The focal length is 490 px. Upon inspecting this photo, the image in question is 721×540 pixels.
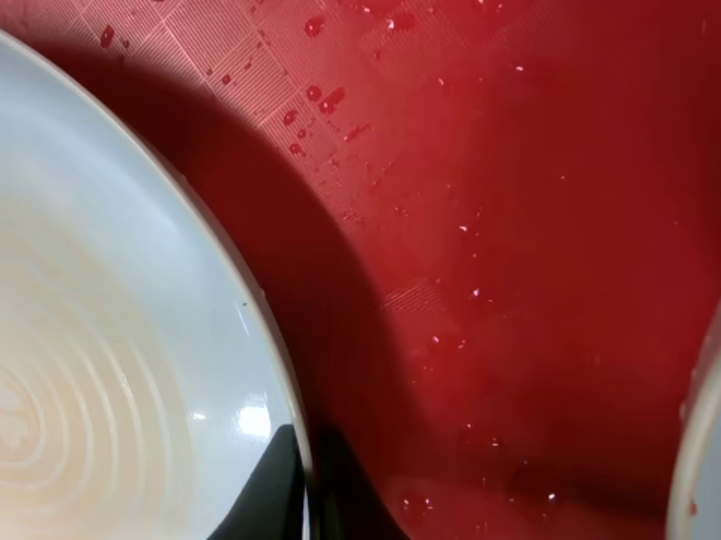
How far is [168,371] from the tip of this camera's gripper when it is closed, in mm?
32

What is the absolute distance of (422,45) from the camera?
0.076m

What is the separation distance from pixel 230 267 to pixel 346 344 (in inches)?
1.01

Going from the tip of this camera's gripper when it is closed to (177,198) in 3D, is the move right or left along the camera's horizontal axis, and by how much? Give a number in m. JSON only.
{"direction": "left", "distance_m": 0.023}

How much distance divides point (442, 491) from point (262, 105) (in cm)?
7.9

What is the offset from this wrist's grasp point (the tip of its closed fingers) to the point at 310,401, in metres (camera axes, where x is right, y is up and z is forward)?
(0.000, 0.009, 0.000)

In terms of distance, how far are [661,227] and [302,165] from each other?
56 mm

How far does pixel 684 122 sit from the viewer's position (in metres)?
0.073

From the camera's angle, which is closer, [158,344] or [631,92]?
[631,92]

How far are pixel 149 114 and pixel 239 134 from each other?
1.8cm

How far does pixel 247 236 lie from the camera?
0.089 meters

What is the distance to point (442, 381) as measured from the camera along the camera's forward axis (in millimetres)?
90

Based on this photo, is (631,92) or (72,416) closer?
(631,92)

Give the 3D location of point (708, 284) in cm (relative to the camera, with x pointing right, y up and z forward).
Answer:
(5.1, -0.2, 7.7)

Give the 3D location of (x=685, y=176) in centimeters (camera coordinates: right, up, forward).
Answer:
(4.6, 1.3, 7.4)

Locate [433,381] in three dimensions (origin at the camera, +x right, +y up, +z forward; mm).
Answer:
(13, -20, 90)

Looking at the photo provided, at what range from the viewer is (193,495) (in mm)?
104

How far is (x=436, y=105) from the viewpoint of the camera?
0.256ft

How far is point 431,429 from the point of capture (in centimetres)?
9.2

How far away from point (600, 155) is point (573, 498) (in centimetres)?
5.9

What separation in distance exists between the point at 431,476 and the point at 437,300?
0.116 ft

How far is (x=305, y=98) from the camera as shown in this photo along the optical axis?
81mm

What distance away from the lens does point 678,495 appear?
0.081 m
